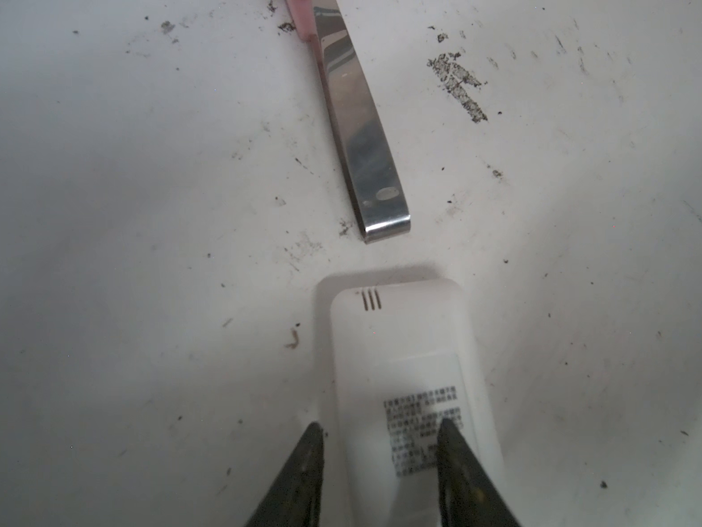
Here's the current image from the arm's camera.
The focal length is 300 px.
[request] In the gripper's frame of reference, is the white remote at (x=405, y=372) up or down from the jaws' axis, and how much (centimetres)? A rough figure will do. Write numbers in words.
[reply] One centimetre up
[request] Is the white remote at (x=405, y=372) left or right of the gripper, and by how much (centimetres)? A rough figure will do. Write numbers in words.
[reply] One centimetre right
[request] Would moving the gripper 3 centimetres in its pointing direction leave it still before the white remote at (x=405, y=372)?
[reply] No
